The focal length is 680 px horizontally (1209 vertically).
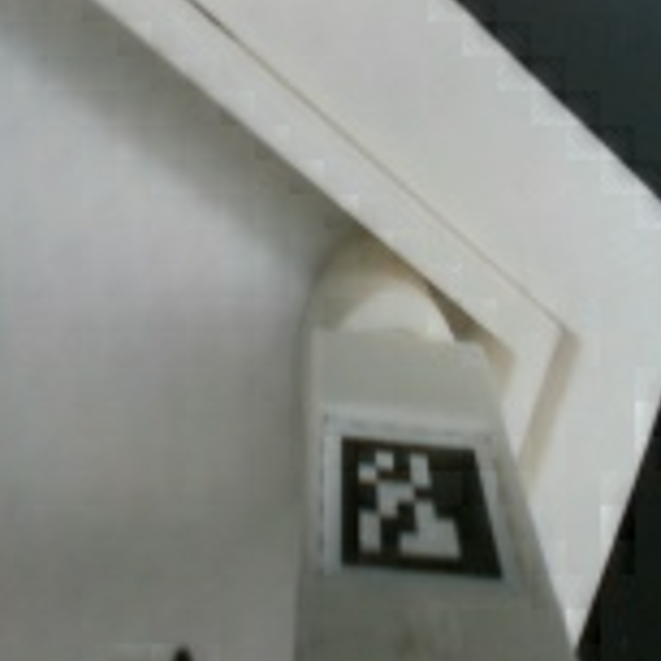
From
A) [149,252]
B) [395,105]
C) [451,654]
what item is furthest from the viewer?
[149,252]

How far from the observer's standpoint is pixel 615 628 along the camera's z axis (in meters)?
0.182

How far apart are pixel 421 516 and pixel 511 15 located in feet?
0.291

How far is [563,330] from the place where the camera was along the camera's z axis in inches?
5.42

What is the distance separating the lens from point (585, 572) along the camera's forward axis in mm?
146

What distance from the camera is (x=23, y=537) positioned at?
157 millimetres

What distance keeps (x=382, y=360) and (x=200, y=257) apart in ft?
0.171

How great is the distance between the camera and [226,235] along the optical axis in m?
0.151

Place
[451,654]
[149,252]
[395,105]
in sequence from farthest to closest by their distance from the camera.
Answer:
1. [149,252]
2. [395,105]
3. [451,654]

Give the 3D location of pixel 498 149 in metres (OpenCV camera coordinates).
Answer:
(0.032, -0.019, 0.127)

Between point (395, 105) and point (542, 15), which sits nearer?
point (395, 105)

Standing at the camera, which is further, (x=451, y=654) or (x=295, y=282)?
(x=295, y=282)

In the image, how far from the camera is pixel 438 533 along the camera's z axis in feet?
0.282

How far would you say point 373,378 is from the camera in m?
0.112

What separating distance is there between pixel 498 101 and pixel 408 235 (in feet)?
0.071

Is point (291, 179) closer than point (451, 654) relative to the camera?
No

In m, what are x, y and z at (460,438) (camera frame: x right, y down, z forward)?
(0.020, 0.009, 0.102)

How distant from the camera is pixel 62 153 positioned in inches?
5.69

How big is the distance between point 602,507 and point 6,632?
0.443 feet

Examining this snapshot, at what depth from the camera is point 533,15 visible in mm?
154

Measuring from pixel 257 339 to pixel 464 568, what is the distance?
8.3cm

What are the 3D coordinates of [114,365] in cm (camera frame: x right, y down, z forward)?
(-4.7, 0.4, 15.3)

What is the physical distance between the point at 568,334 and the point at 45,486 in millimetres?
115
